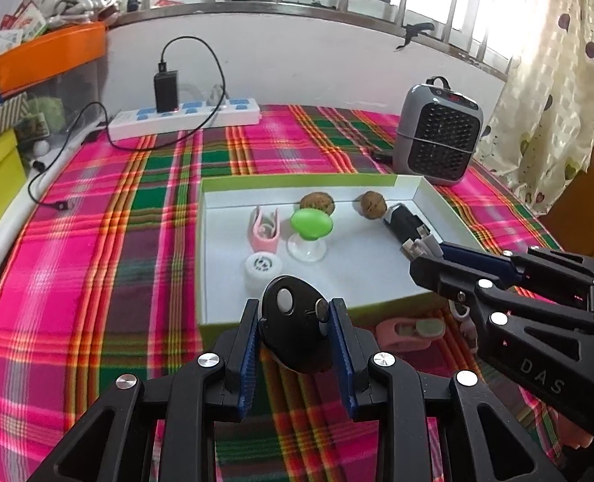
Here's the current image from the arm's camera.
Give me the depth of the surface at <377, 67>. In m, please. A rough figure will do.
Around 0.52 meters
Give me the depth of the black oval remote located at <295, 326>. In m, please. A rough figure will do.
Around 0.10 meters
Give me the depth of the green-rimmed tray located at <358, 259>. In m, please. A rough figure will do.
Around 0.23 meters
Give me the depth of the surface at <354, 441>. In m, please. A rough figure will do.
Around 0.13 meters
Give me the depth of the surface at <440, 51>. In m, please. A rough figure will do.
Around 0.49 meters
